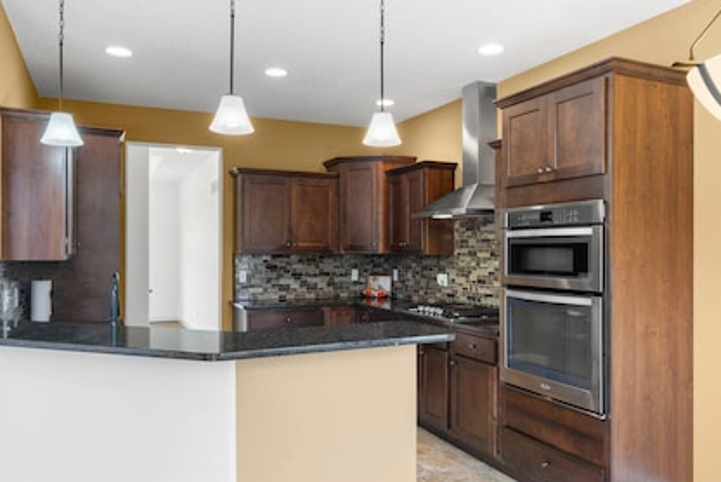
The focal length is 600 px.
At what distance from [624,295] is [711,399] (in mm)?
780

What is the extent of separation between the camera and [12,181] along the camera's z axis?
321 cm

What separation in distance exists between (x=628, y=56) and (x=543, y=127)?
80cm

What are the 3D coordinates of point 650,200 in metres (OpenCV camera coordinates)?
(1.48, -0.20, 3.06)

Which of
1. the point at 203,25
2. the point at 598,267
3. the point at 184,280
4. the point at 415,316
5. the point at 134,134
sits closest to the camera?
the point at 598,267

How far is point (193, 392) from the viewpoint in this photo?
2337 millimetres

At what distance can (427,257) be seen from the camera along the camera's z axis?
5.60 metres

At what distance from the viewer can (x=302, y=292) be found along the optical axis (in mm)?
5992

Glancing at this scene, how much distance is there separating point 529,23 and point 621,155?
43.2 inches

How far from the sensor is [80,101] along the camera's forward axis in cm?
527

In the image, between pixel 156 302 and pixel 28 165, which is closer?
pixel 28 165

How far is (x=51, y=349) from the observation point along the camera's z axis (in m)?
2.42

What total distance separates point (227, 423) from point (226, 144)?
3.93 meters

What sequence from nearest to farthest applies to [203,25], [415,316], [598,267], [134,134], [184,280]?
[598,267] → [203,25] → [415,316] → [134,134] → [184,280]

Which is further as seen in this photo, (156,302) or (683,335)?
(156,302)

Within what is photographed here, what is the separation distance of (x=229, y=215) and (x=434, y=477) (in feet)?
10.4

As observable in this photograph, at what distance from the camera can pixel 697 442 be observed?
3.15 metres

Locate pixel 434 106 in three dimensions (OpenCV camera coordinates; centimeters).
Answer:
(67, -123, 554)

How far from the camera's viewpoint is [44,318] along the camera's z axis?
3732 millimetres

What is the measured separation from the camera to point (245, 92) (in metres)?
5.01

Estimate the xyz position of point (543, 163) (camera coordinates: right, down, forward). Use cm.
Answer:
(101, -42, 333)

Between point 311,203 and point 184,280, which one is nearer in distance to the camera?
point 311,203

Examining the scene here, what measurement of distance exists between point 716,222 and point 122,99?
15.1 ft
